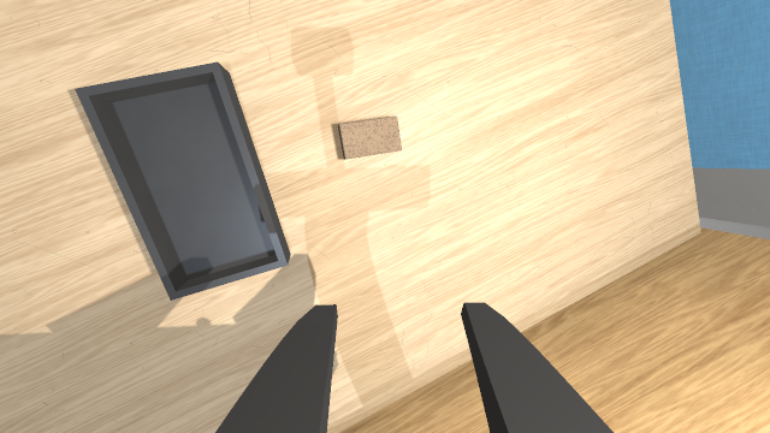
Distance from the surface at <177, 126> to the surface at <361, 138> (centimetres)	14.9
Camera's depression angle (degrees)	74
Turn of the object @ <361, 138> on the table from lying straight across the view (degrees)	9
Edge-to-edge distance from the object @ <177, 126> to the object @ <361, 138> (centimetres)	7.3
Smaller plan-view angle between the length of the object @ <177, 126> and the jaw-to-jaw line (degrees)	76
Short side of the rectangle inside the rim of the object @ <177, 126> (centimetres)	8.3
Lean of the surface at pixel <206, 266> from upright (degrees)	89
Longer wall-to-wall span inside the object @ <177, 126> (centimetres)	15.3
